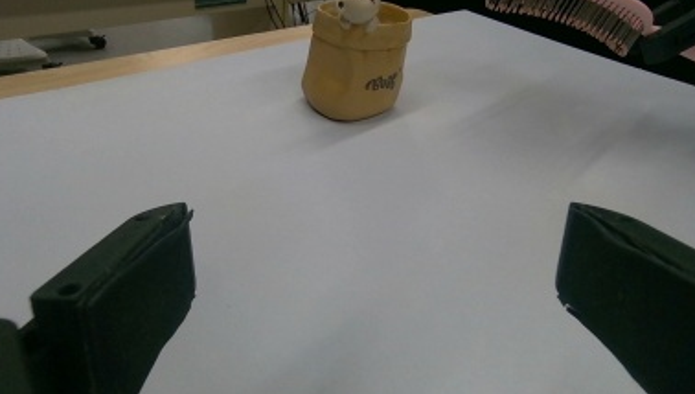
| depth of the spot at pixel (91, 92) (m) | 0.318 |
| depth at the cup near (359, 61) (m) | 0.296 |
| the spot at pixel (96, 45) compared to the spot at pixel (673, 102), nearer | spot at pixel (673, 102) |
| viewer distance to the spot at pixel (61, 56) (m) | 1.677 |
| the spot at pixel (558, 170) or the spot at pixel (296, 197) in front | spot at pixel (296, 197) |
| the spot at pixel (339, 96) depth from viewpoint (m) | 0.311 |
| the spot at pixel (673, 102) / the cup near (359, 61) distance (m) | 0.382 |
